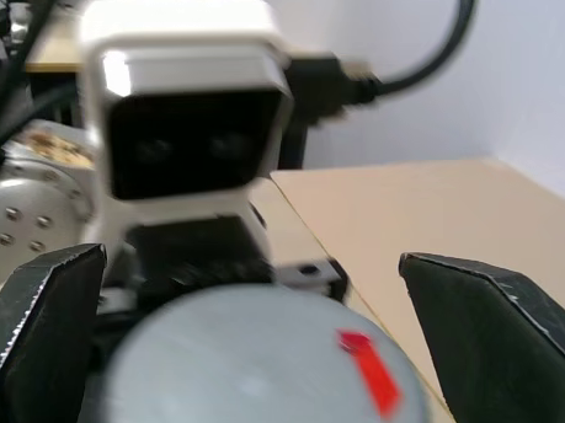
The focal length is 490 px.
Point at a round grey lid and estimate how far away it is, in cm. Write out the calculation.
Position in the image: (235, 373)
Edges: (104, 391), (424, 391)
Apparent span = 424 - 104 = 320 px
Actual span ≈ 5.5 cm
Depth = focal length × actual span / apparent span = 490 × 5.5 / 320 = 8.4 cm
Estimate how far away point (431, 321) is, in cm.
9.2
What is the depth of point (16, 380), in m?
0.061
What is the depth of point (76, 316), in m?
0.083
